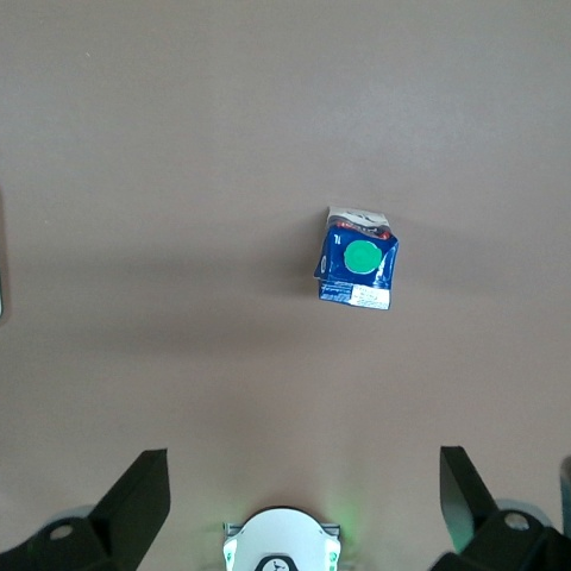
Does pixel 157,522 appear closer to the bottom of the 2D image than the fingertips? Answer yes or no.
yes
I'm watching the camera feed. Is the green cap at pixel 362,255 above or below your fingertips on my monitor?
above
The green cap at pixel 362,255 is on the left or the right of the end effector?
right
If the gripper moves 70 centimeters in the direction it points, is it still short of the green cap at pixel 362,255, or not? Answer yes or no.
no
